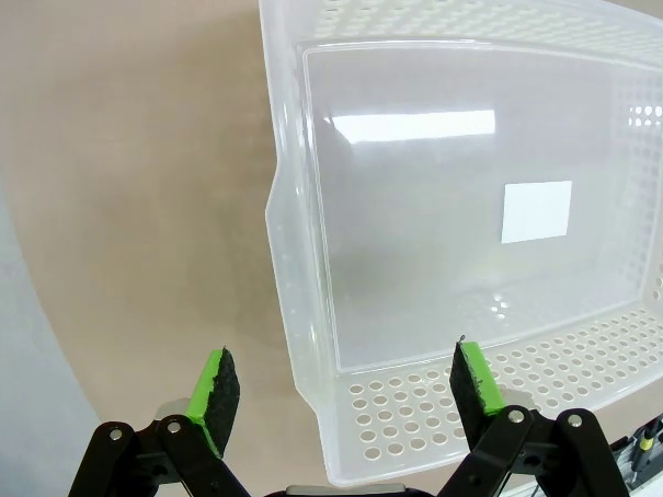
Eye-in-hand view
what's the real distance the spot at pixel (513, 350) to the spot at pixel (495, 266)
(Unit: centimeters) about 6.4 cm
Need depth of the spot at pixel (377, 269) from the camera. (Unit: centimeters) about 21.6 cm
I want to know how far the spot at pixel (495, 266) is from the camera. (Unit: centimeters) about 22.5 cm
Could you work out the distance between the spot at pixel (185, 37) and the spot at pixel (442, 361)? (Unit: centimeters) about 23.6 cm
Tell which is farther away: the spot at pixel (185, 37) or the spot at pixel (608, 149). the spot at pixel (608, 149)
